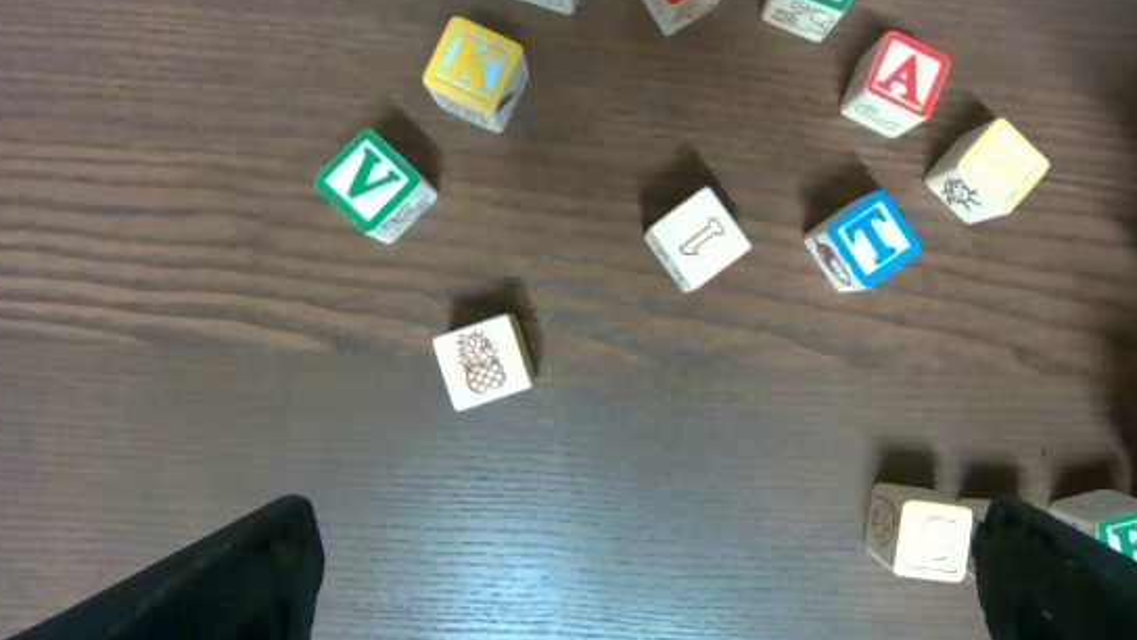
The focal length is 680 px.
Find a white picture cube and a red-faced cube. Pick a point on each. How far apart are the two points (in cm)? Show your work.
White picture cube: at (694, 237), depth ≈ 26.8 cm
Red-faced cube: at (895, 88), depth ≈ 27.7 cm
Offset in the image plane ≈ 10.3 cm
Depth offset = 27.7 - 26.8 = 0.9 cm
Distance = √(offset in the image plane² + depth offset²) = √(10.3² + 0.9²) = 10.3 cm
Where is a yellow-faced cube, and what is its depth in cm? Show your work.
Location: (987, 172)
Edge pixels: (958, 143), (1018, 203)
Size in pixels = √((1018 - 958)² + (203 - 143)²) = 85 px
Physical size ≈ 3.5 cm
Distance = focal length × physical size / size in pixels = 680 × 3.5 / 85 = 28.0 cm
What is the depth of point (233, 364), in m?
0.28
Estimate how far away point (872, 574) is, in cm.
29.9
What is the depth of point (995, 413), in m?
0.31
